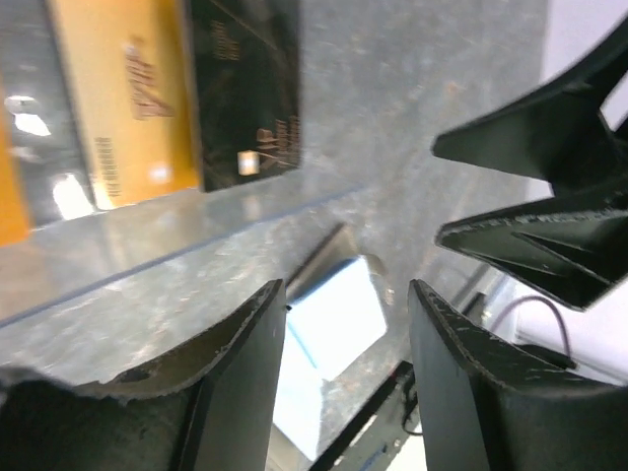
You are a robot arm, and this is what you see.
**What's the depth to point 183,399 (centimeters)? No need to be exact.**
approximately 6 centimeters

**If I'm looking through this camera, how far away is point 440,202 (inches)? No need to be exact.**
approximately 17 inches

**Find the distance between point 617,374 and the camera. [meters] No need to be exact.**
approximately 0.72 meters

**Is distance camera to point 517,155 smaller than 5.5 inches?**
no

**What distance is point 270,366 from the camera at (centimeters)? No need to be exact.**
approximately 12 centimeters

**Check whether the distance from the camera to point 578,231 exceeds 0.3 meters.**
no

